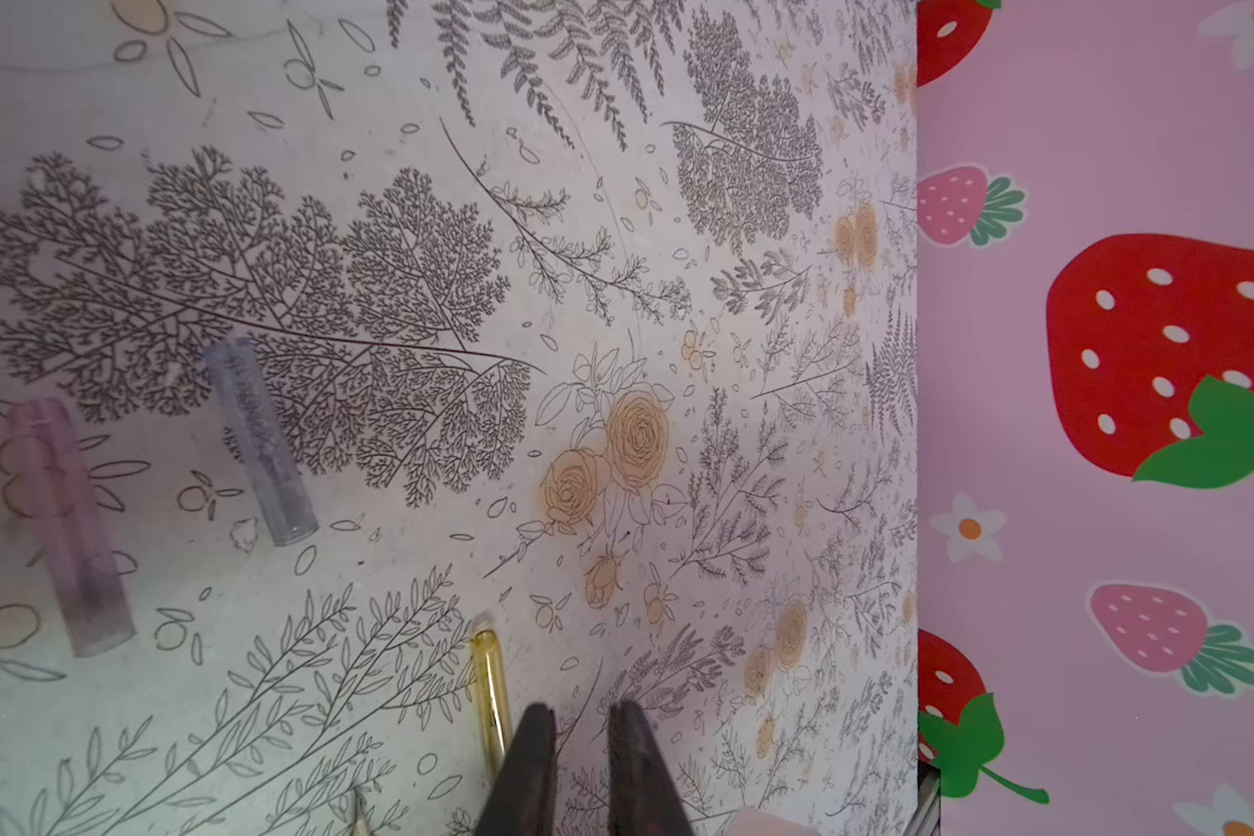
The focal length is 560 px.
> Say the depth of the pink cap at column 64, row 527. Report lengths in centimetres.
10.8 cm
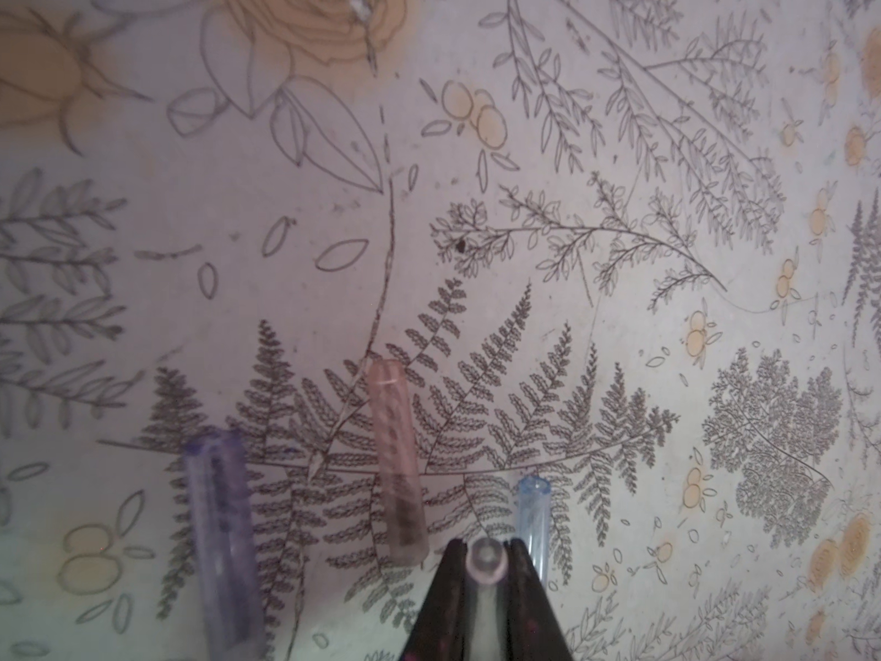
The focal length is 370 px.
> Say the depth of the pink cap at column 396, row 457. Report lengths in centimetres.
9.3 cm
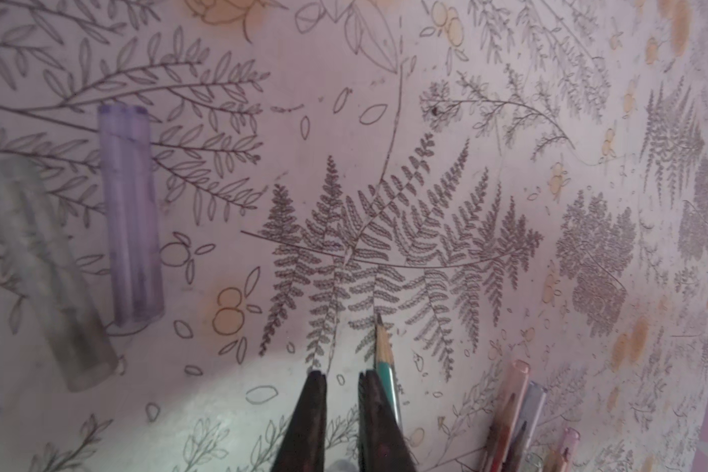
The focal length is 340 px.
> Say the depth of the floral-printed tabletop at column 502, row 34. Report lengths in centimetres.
14.1 cm
